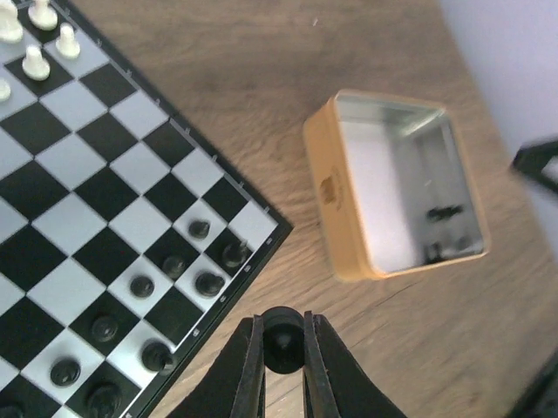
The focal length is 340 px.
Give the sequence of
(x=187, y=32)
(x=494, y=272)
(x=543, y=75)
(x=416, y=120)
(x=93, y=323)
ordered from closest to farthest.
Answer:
(x=93, y=323) → (x=187, y=32) → (x=416, y=120) → (x=494, y=272) → (x=543, y=75)

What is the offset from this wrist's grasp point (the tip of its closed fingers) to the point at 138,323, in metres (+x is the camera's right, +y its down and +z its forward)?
(-0.100, 0.042, 0.138)

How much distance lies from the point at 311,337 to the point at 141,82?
274 millimetres

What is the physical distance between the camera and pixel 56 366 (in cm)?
20.4

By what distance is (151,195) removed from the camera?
26.0cm

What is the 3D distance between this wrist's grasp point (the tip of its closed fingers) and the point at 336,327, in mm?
250

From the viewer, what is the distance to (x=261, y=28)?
38.1 centimetres

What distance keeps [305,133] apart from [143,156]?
0.171m

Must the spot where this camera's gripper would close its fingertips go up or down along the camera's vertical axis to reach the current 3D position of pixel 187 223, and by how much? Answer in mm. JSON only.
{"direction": "up", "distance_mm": 26}

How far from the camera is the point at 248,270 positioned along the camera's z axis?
0.281 metres

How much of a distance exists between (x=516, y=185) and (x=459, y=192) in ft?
0.736

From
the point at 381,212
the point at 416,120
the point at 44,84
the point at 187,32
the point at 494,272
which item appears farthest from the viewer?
the point at 494,272

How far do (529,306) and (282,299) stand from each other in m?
0.402

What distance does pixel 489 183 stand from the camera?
1.698ft

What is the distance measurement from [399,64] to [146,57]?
0.351 m

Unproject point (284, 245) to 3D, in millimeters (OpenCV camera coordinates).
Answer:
(2, 31, 323)

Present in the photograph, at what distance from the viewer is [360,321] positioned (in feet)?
1.121

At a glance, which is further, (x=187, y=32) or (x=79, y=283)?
(x=187, y=32)

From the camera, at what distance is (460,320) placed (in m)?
0.411

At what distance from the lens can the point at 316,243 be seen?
1.117 ft

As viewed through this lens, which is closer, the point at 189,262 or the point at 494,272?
the point at 189,262

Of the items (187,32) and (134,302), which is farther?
(187,32)

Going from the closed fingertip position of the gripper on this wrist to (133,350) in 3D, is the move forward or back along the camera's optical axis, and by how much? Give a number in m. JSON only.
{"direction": "forward", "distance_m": 0.133}

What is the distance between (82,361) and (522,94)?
2.300 feet

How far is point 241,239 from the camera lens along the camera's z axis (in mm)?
286

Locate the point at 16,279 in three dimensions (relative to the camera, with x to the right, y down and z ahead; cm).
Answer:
(-16.4, 4.2, 20.7)

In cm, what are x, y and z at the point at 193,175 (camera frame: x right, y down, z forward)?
(-7.3, -3.0, 28.1)
